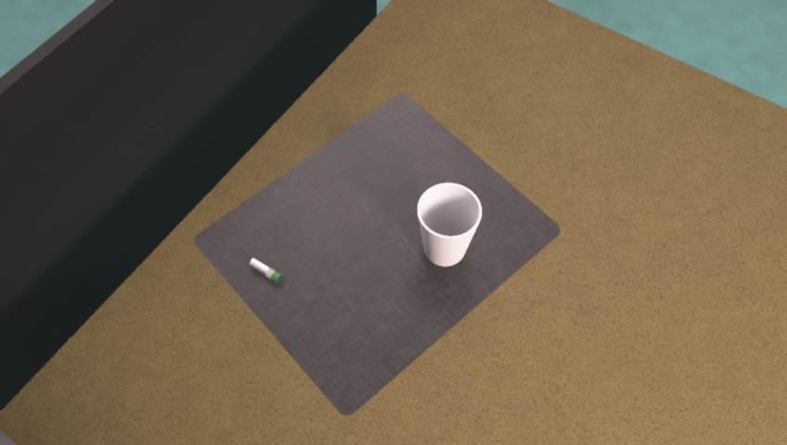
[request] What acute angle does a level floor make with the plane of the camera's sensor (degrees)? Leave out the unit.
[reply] 30
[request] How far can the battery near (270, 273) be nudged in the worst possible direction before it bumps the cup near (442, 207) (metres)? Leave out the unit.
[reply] 0.206
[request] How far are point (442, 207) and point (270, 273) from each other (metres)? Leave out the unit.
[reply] 0.262
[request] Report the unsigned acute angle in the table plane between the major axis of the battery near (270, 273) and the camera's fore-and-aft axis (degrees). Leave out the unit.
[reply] 57
